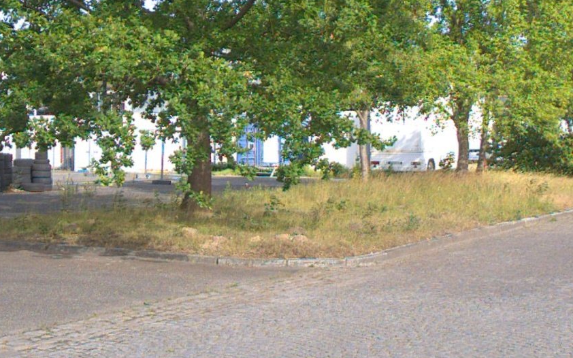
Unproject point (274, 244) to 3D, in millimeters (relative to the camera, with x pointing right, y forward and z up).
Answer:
(-174, 15738, -888)

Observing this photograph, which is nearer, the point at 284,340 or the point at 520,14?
the point at 284,340

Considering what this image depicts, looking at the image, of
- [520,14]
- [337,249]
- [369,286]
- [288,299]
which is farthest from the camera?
[520,14]

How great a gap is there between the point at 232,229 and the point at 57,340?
8076 millimetres

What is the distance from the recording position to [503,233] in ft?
71.8

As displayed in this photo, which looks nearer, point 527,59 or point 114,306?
point 114,306

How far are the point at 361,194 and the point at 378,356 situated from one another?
16.1 m

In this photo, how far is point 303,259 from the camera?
50.0 feet

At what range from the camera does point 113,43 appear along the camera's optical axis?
43.9 ft

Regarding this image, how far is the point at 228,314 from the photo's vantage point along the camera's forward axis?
10.5 metres

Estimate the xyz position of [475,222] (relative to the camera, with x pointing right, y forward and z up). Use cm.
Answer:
(361, 2147, -78)

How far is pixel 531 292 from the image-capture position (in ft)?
39.5

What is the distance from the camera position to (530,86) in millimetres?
31179

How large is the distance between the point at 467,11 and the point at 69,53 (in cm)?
2079

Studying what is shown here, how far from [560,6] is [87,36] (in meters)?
21.9

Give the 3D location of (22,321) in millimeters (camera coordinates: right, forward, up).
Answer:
(-2362, 9712, -1217)

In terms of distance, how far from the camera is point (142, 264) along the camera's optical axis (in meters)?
14.7

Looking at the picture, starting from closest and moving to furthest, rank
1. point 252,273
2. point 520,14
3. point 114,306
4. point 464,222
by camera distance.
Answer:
point 114,306 → point 252,273 → point 464,222 → point 520,14

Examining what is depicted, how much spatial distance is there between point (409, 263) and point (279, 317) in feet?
20.2

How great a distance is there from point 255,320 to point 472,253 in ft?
25.6

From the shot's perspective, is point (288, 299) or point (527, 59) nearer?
point (288, 299)

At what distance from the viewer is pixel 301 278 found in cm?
1405

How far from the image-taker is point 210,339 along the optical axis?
893 cm
